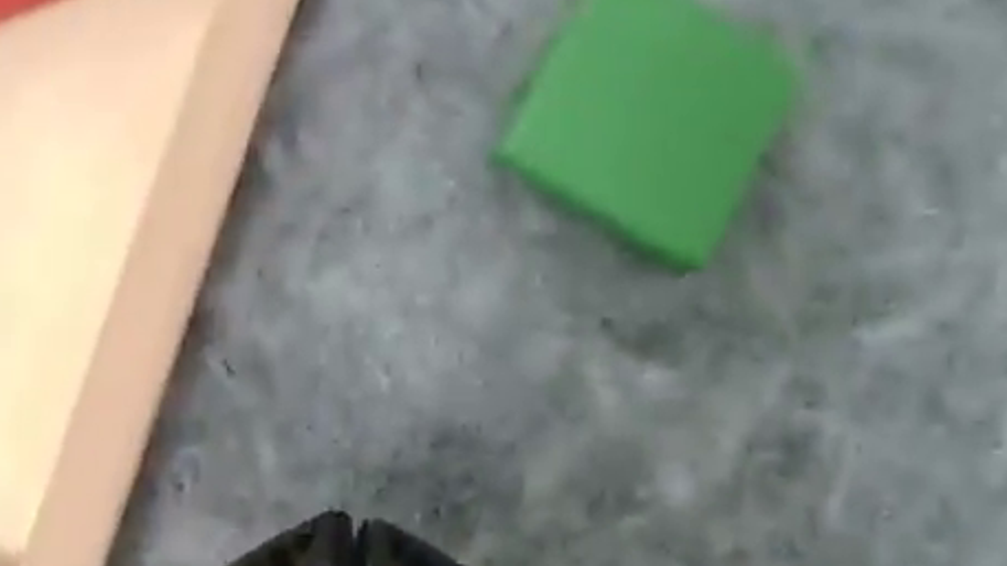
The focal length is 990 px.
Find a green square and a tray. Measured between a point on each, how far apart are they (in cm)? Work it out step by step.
Green square: at (646, 106), depth ≈ 14.8 cm
Tray: at (172, 280), depth ≈ 13.7 cm
Offset in the image plane ≈ 7.3 cm
Depth offset = 14.8 - 13.7 = 1.1 cm
Straight-line distance = √(offset in the image plane² + depth offset²) = √(7.3² + 1.1²) = 7.4 cm
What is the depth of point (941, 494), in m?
0.166
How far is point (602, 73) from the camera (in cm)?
14.7
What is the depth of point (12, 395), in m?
0.135
